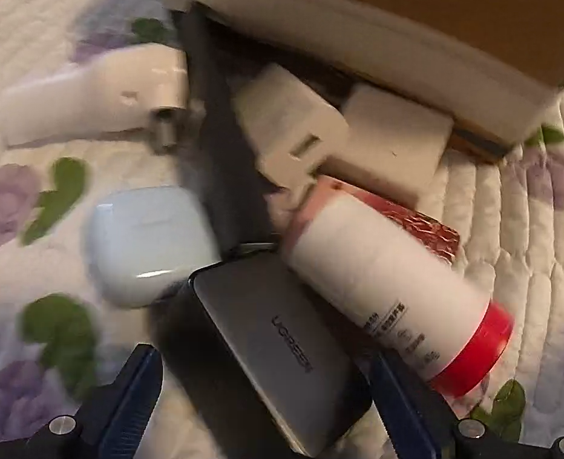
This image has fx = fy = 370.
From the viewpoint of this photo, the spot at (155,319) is 129 millimeters away.
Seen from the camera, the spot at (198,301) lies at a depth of 93 millimeters.
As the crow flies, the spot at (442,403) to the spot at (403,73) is 133 millimeters.
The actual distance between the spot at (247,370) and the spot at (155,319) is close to 57 millimeters.
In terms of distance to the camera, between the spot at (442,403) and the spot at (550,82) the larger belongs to the spot at (550,82).
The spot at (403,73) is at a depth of 149 millimeters.
